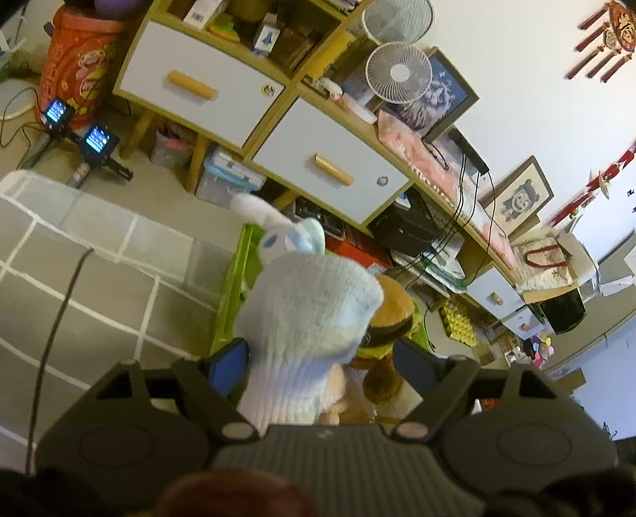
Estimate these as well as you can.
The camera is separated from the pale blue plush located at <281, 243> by 9.3 in.
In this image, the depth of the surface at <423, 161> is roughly 29.4 in.
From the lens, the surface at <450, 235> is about 39.7 in away.
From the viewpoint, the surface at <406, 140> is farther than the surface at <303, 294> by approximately 22.5 in.
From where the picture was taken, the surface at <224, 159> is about 26.0 in away.
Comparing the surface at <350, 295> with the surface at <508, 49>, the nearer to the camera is the surface at <350, 295>.
